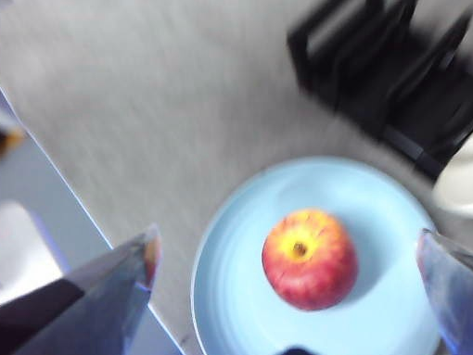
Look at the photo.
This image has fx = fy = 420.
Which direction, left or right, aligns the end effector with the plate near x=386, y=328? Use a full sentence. To reach the plate, the hand has to go right.
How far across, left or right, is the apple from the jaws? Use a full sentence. For the fingers to line up with the apple, the hand should shift 14 millimeters to the right.
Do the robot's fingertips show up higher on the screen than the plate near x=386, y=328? Yes.
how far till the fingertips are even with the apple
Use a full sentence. The approach depth from the fingertips to the apple is about 129 millimeters.
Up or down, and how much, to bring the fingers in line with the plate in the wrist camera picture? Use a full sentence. The up/down offset of the plate from the tool axis, in the gripper's frame, is 165 millimeters down.
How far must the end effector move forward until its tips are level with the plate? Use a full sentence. Along the tool axis, the plate sits beyond the tool tip by 138 millimeters.
